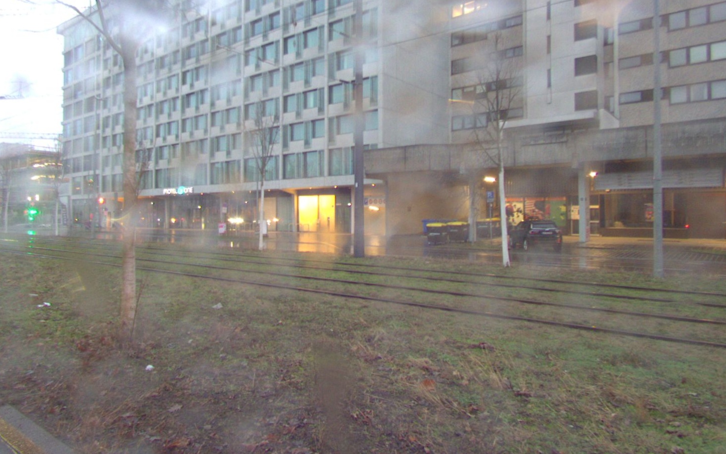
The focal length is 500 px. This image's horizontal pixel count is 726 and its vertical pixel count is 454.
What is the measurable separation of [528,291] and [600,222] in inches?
1279

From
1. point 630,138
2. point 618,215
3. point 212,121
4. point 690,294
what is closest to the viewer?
point 690,294

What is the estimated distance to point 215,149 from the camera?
5396cm

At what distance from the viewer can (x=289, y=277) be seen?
1123 centimetres

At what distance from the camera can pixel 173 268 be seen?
12.7 meters

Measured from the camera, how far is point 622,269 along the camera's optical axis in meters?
13.8

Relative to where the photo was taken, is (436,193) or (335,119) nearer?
(335,119)

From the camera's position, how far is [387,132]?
41327 millimetres

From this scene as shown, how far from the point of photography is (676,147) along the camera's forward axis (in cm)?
2866

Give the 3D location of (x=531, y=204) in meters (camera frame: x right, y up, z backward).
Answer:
(12.94, 1.74, -40.14)

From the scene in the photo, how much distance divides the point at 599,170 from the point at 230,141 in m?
34.8

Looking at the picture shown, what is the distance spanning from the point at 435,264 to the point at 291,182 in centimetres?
3299

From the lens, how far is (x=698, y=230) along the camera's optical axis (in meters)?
34.3

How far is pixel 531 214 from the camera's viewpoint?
132ft

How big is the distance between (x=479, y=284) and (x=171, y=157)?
56.0 meters

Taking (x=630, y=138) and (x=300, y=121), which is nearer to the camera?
(x=630, y=138)

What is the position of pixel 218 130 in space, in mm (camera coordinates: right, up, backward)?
(-15984, 10343, -53261)

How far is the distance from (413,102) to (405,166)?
10845mm

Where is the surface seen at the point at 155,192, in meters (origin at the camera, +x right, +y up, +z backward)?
(-26.38, 4.24, -60.60)

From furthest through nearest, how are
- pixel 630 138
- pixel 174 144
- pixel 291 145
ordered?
1. pixel 174 144
2. pixel 291 145
3. pixel 630 138

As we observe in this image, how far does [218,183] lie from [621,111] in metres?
38.3

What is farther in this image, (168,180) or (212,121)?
(168,180)

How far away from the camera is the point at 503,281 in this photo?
1103 cm
